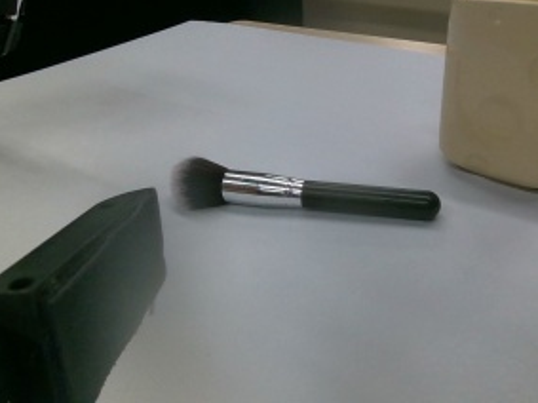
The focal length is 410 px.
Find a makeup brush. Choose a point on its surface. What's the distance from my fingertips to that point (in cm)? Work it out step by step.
Where the fingertips would meet: at (356, 197), depth: about 11.2 cm
Makeup brush: at (303, 192), depth: about 24.4 cm
Ahead = object depth - fingertip depth = 24.4 - 11.2 = 13.2 cm
Right of the fingertips: about -2.1 cm
Down from the fingertips: about 0.5 cm
Straight-line distance = sqrt(ahead^2 + right^2 + down^2) = sqrt(13.2^2 + (-2.1)^2 + 0.5^2) = 13.4 cm
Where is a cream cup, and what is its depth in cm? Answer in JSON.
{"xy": [529, 76], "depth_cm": 21.2}
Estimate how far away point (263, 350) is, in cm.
17.6
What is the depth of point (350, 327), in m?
0.182
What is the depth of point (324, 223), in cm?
24.1
